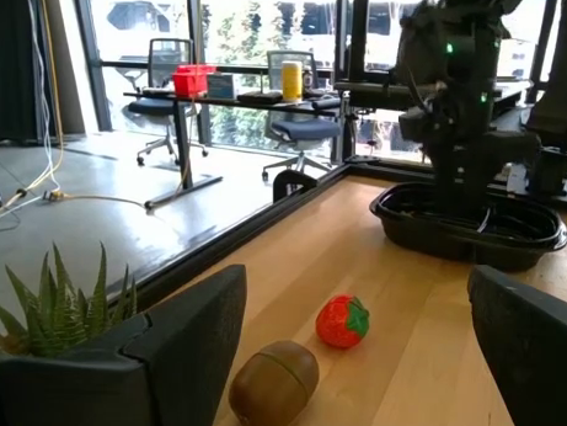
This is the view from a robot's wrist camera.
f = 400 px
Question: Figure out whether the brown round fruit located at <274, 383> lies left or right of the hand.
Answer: Left.

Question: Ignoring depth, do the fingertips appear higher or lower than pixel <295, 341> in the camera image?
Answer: Higher.

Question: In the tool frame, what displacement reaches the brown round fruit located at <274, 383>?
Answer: Left by 4.2 cm, then down by 13.3 cm, then forward by 10.5 cm.

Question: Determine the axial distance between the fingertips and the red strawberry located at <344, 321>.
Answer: About 18.3 cm.

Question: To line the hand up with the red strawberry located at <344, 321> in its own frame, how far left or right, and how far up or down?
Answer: Right by 0.7 cm, then down by 14.1 cm.

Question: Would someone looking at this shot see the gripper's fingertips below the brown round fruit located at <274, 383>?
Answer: No.

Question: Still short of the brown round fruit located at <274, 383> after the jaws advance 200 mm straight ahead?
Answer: No.

